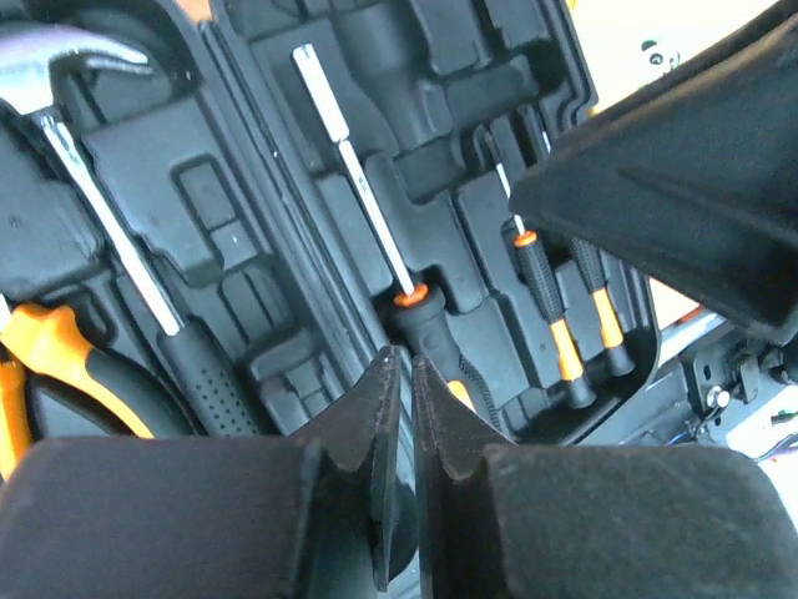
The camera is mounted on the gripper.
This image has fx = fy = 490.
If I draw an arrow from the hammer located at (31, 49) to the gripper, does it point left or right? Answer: right
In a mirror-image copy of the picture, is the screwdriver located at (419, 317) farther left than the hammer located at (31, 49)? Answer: yes
